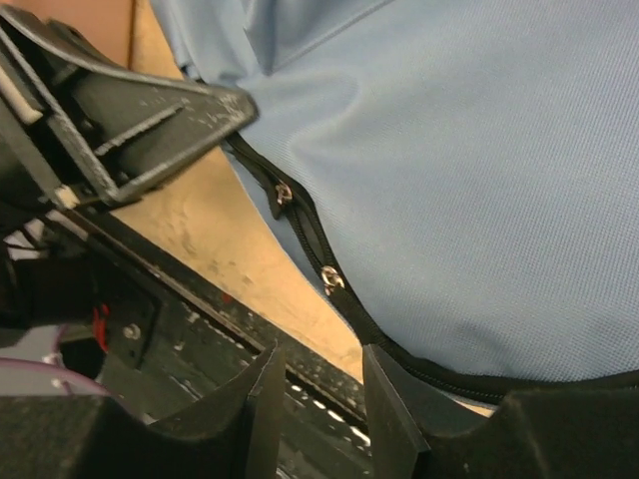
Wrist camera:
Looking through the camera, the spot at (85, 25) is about 36.1 centimeters away.
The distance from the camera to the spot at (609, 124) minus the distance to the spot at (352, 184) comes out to -4.2 centimeters.
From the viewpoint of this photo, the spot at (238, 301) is 33.9 centimeters away.
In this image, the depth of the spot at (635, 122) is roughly 15.0 centimeters.
